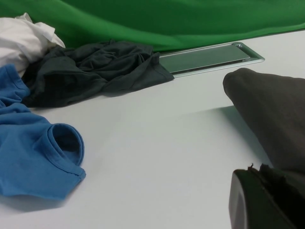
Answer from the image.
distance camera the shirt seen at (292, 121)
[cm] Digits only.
32.7
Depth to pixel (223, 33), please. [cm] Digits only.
65.1
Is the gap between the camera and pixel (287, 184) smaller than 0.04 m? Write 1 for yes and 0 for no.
0
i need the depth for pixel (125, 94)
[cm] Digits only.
50.6
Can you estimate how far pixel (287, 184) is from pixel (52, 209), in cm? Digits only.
27.0
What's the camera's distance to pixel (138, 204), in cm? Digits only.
30.3
